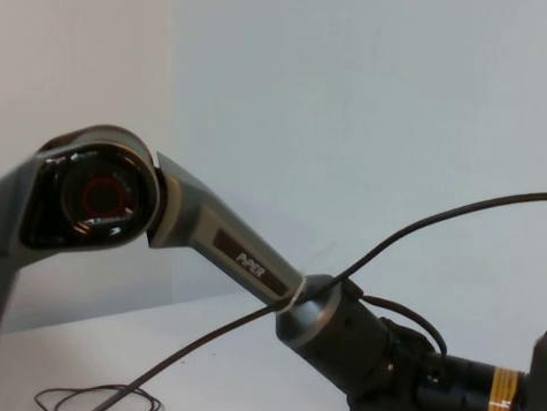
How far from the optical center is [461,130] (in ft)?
2.647

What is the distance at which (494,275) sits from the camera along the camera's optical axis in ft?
2.667

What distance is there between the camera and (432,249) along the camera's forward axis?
870 mm

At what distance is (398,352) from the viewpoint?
489 mm

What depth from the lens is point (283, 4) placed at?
973 mm

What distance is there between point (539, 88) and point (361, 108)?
0.791 ft

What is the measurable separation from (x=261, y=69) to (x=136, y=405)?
50.0cm

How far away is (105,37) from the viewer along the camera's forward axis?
1068 mm

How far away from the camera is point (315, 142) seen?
37.99 inches

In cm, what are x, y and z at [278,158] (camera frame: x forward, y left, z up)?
(102.4, -0.8, 7.0)

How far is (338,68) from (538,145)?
29.4 cm

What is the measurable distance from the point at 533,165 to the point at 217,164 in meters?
0.540

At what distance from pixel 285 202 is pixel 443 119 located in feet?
0.972

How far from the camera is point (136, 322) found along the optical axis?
104.7cm

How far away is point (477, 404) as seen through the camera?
459mm

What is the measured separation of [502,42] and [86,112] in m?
0.628

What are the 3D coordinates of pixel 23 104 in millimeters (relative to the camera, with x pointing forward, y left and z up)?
(1013, 358, 145)

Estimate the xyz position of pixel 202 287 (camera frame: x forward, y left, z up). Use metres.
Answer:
(1.206, 0.123, -0.142)
